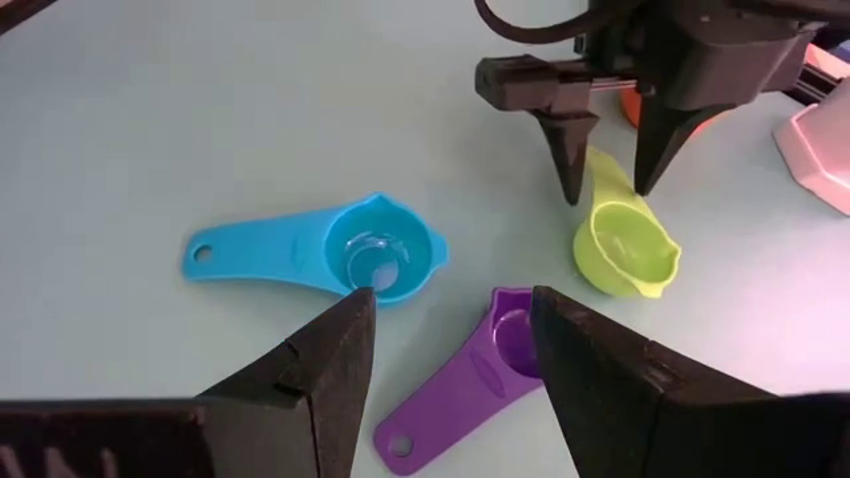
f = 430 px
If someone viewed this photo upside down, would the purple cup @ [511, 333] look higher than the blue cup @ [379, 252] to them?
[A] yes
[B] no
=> A
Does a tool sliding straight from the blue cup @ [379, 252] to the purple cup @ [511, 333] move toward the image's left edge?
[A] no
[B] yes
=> A
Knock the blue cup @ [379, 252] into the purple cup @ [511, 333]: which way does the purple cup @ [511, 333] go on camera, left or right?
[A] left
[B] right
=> B
